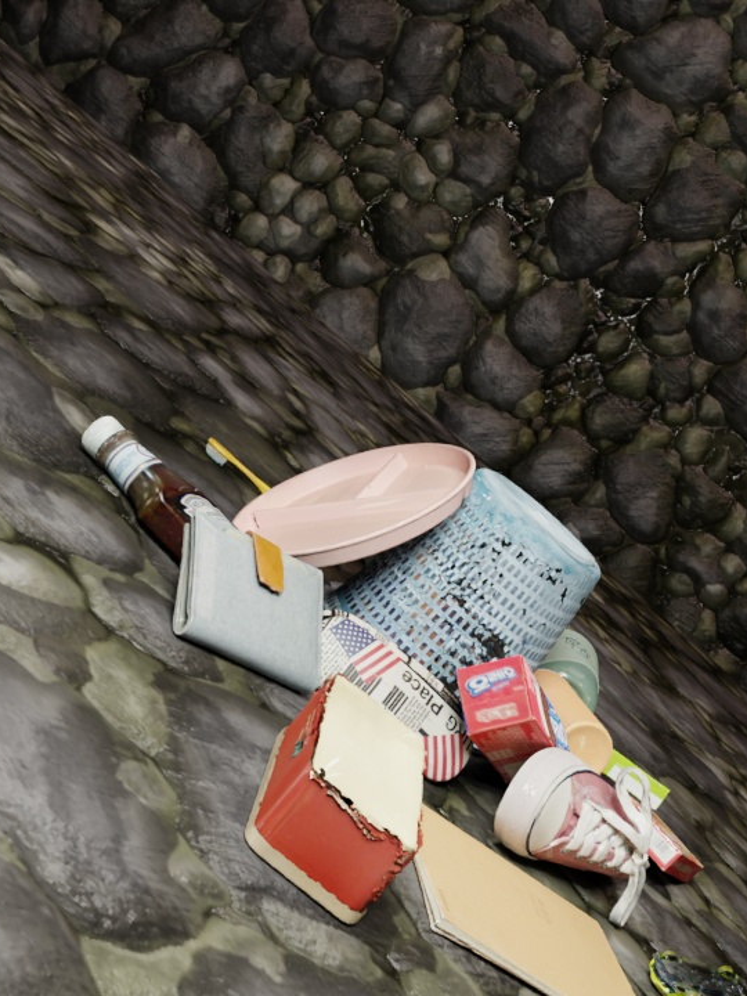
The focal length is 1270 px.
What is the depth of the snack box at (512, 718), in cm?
104.7
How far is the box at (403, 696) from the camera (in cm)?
101.1
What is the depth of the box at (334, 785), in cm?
78.0
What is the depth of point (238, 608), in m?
0.915
